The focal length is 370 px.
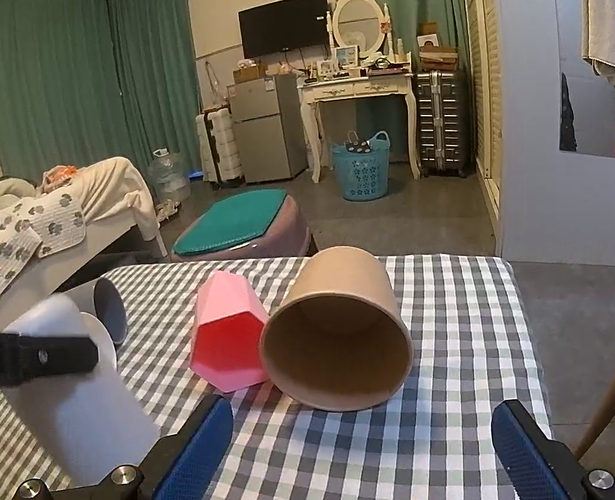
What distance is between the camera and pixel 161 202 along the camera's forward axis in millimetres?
2705

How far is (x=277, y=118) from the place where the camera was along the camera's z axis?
2.55 meters

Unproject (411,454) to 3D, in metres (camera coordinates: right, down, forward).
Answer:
(0.055, 0.113, 0.177)

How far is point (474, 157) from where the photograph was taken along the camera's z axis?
2241 mm

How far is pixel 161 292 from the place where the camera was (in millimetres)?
424

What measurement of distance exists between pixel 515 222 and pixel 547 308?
34.6 cm

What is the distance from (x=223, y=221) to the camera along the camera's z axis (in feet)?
2.42

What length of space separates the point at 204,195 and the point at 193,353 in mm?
2817

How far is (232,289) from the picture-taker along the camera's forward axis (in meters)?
0.28

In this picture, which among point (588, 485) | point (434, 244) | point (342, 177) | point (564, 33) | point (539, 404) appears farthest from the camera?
point (342, 177)

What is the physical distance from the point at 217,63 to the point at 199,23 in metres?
0.45

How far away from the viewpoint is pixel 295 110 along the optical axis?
2.70m

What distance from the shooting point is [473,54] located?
75.97 inches

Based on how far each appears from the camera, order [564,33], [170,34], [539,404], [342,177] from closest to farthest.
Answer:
[539,404] < [564,33] < [342,177] < [170,34]

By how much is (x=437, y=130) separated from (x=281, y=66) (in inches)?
52.36

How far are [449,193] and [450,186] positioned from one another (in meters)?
0.13

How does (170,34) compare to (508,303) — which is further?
(170,34)

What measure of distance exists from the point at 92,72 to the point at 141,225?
2.35 meters

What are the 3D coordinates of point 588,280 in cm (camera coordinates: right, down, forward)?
(99.8, 8.0, 104.3)

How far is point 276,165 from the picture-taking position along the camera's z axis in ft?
9.00

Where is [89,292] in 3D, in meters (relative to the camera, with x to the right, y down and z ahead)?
(-0.214, 0.033, 0.314)

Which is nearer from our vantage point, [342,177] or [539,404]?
[539,404]

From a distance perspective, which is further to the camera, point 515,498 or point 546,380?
point 546,380
